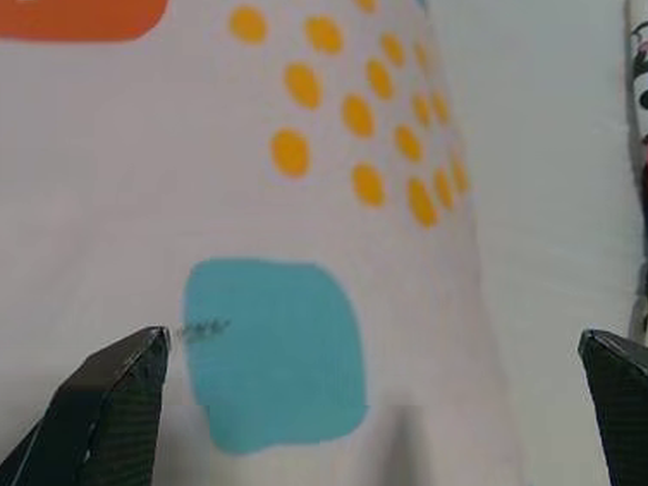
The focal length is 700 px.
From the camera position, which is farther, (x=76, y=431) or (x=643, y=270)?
(x=643, y=270)

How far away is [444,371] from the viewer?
0.208 metres

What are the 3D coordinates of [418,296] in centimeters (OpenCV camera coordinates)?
(2.9, 1.6, 21.1)

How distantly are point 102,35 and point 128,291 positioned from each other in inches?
3.13

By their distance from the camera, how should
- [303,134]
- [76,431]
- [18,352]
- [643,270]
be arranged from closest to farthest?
[76,431] → [18,352] → [303,134] → [643,270]

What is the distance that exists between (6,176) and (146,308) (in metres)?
0.050

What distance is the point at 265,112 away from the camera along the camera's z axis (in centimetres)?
20.6

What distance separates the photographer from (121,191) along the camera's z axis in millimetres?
180

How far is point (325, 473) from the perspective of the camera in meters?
0.176

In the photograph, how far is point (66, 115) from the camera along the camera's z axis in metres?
0.185

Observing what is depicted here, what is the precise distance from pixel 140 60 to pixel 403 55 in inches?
4.05

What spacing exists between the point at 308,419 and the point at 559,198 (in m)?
0.284

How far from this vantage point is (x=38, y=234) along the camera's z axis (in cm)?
17.0

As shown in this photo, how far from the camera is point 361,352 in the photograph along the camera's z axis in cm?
19.1

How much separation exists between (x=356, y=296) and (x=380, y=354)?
0.059 feet

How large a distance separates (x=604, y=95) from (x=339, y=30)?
299 mm

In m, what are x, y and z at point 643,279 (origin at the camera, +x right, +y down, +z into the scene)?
(0.178, 0.020, 0.384)

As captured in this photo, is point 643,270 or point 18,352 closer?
point 18,352

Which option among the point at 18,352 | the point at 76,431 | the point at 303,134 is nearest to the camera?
the point at 76,431

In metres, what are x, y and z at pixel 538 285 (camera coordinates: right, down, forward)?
(0.116, 0.023, 0.372)

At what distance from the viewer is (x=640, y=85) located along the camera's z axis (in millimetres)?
466

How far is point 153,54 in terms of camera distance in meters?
0.202
